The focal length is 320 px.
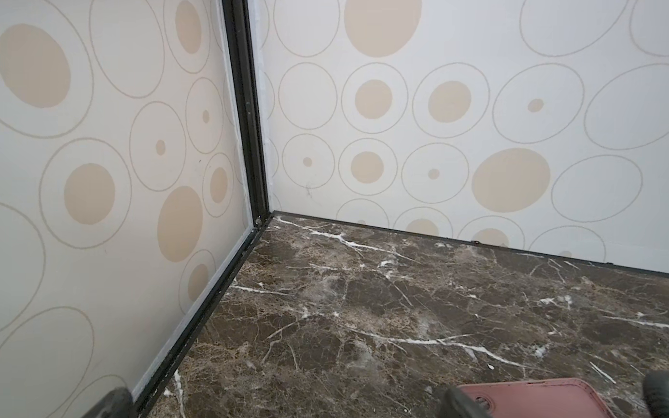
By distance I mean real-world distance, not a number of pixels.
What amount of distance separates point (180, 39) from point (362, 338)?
434 millimetres

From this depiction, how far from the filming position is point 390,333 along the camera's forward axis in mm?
435

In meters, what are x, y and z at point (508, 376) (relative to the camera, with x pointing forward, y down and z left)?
(0.399, 0.180, -0.194)

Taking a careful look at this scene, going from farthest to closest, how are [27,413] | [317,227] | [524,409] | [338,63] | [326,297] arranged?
[317,227], [338,63], [326,297], [524,409], [27,413]

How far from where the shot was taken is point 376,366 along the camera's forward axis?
39.6 cm

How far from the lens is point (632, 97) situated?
487 millimetres

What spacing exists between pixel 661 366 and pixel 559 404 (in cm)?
14.3

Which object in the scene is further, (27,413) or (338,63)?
(338,63)

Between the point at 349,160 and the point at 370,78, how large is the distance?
0.134m

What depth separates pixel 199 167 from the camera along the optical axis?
47.5 cm

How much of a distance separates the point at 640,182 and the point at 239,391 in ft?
2.010

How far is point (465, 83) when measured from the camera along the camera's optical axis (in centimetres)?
51.2

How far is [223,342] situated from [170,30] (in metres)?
0.378

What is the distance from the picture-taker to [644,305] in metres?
0.498

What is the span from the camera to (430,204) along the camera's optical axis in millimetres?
615

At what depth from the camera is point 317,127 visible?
1.916 feet

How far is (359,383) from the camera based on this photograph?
0.376 meters

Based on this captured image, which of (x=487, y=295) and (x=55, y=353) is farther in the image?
(x=487, y=295)

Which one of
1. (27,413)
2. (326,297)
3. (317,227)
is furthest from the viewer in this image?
(317,227)

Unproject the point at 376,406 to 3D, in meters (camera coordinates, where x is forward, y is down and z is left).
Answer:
(0.357, 0.202, -0.043)

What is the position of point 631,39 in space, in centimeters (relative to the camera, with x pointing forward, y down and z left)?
(45.7, -18.8, -34.9)

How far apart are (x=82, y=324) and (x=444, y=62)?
0.556m

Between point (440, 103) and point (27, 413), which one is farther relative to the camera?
point (440, 103)
